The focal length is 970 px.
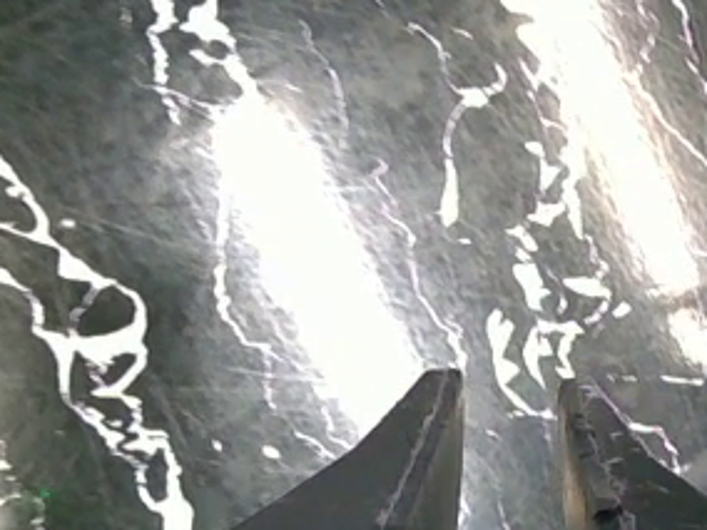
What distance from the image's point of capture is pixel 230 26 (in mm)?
272

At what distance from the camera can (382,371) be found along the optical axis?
0.962 ft

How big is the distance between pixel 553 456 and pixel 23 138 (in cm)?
18.2

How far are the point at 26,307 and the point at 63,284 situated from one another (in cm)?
1.0

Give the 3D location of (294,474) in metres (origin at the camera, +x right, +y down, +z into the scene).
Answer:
(-0.016, 0.061, 0.289)

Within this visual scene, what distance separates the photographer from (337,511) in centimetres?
8.8

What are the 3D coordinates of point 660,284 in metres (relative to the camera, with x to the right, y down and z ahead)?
(0.104, 0.007, 0.317)

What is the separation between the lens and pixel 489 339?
30.2 cm

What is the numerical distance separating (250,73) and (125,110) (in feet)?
0.112

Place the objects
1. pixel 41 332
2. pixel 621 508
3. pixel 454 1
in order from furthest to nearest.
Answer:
1. pixel 454 1
2. pixel 41 332
3. pixel 621 508

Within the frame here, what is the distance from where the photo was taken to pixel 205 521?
284 mm

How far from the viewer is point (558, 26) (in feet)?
0.977

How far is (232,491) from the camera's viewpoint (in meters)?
0.285

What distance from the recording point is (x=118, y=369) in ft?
0.896

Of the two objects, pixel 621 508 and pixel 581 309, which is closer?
pixel 621 508

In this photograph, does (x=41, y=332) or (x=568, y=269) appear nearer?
(x=41, y=332)

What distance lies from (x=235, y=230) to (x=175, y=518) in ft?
0.269

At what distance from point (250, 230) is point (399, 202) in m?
0.044

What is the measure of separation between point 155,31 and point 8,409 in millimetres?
105

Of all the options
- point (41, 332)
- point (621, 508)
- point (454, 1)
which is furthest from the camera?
point (454, 1)

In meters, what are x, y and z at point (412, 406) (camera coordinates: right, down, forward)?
(0.007, 0.017, 0.118)

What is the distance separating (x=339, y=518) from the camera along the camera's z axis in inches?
3.36

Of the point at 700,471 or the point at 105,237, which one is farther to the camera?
the point at 700,471
